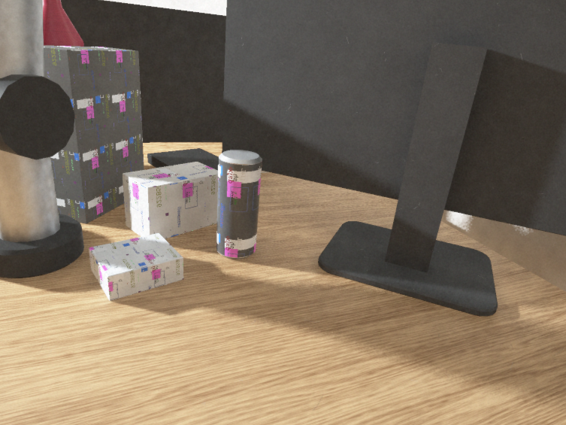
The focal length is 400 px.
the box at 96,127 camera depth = 0.558 metres
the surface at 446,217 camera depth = 0.781 metres
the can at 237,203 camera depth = 0.486 metres
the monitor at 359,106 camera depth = 0.503 metres
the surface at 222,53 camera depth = 1.120 metres
